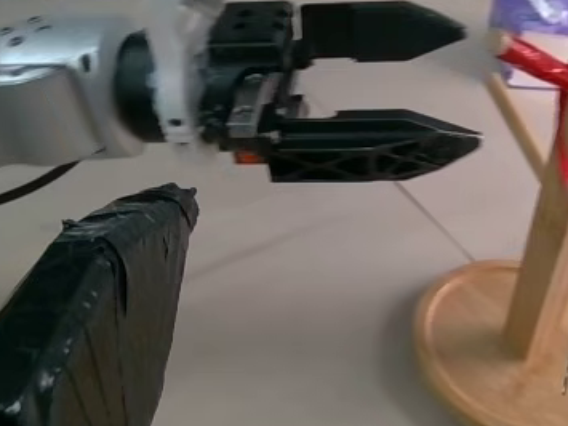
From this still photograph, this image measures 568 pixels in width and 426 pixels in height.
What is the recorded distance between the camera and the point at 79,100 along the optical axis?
0.856ft

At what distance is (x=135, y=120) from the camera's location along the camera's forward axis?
27.1 cm

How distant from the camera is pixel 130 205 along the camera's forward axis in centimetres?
9.3

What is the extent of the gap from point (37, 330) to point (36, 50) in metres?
0.22

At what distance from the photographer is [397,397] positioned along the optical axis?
13.39 inches

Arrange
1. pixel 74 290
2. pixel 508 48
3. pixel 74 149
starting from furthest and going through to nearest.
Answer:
pixel 74 149, pixel 508 48, pixel 74 290

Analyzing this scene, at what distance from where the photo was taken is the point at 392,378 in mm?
348

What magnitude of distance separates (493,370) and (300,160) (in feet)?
0.55

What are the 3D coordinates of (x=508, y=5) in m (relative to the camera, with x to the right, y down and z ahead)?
(0.227, -0.210, 0.606)

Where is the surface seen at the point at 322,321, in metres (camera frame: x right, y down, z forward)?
(0.023, 0.063, 0.378)

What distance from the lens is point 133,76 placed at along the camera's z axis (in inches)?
10.36

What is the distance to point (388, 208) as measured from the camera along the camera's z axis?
17.69 inches

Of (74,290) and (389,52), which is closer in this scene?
(74,290)

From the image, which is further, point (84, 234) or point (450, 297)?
point (450, 297)

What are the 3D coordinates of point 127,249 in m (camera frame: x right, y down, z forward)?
(-0.019, 0.004, 0.078)

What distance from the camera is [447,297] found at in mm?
368

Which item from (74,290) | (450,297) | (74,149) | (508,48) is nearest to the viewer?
(74,290)

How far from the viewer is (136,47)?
10.52 inches

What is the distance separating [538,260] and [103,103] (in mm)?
209

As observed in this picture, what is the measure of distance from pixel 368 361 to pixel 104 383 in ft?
0.98

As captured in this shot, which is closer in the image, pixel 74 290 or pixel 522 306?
pixel 74 290

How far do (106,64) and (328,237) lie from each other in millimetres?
212

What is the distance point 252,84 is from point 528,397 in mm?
209
